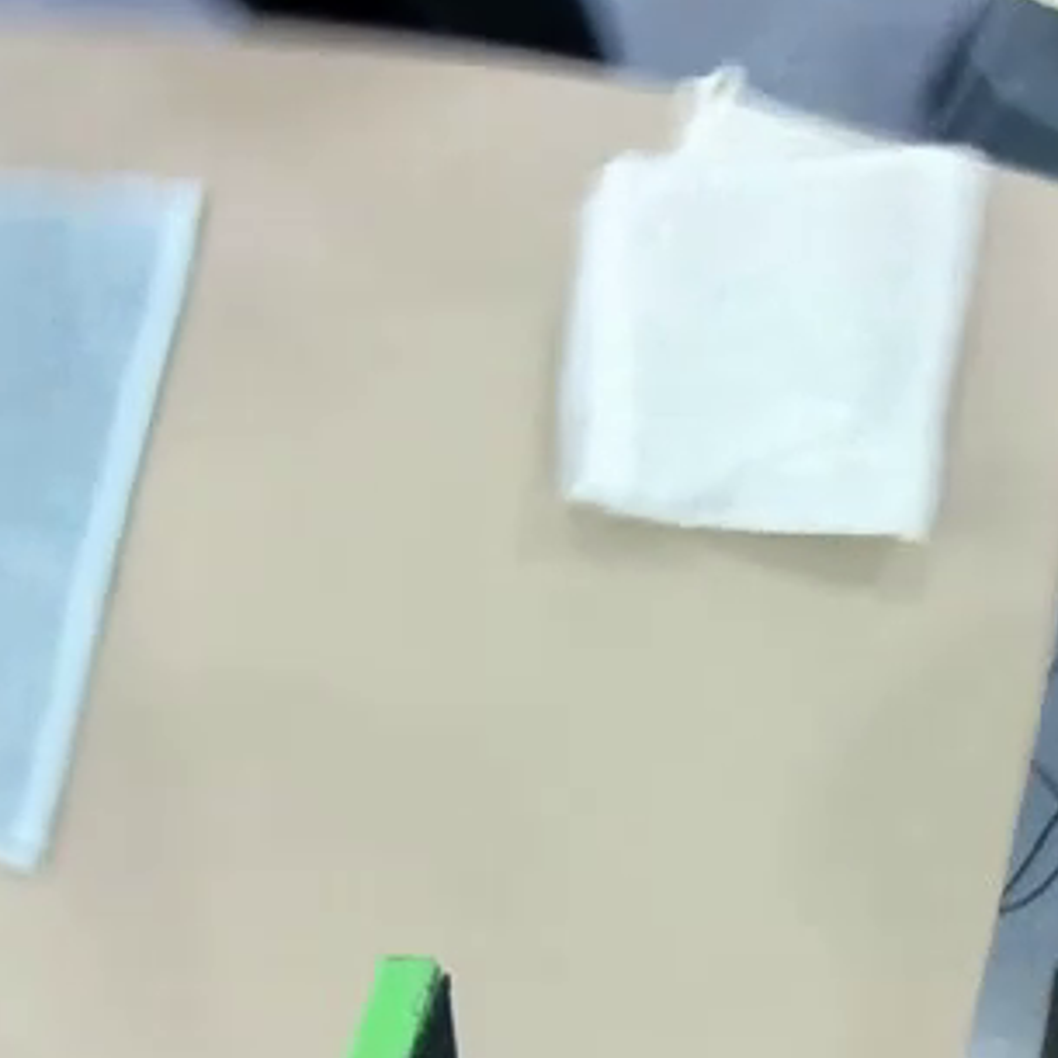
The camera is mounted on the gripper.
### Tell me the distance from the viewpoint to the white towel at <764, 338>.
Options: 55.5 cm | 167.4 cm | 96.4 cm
55.5 cm

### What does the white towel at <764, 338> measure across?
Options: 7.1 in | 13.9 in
7.1 in

